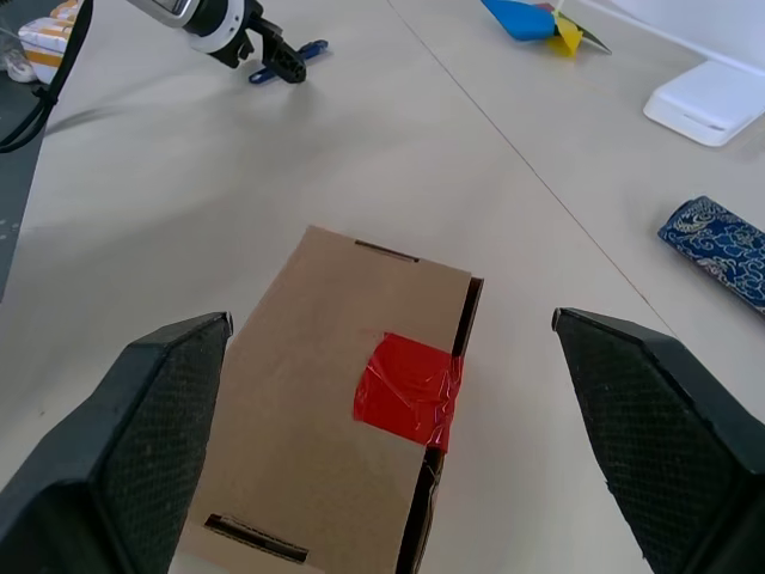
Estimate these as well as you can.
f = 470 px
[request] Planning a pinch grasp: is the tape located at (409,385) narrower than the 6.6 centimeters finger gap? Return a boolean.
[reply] true
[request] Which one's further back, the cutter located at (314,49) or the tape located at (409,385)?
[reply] I'd go with the cutter.
